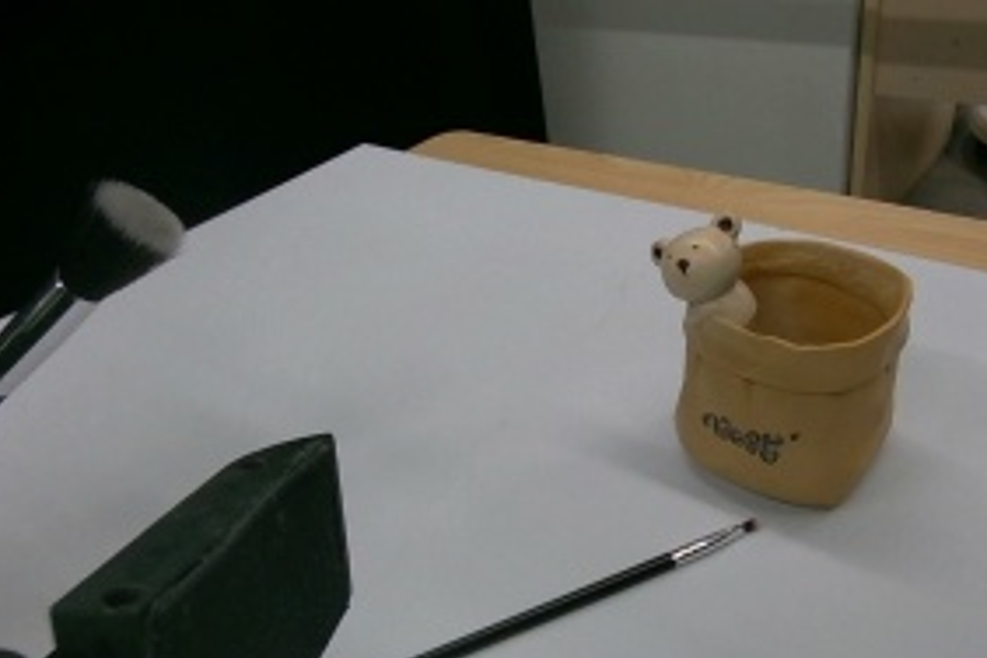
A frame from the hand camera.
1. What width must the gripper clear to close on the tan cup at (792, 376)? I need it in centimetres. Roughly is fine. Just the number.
7
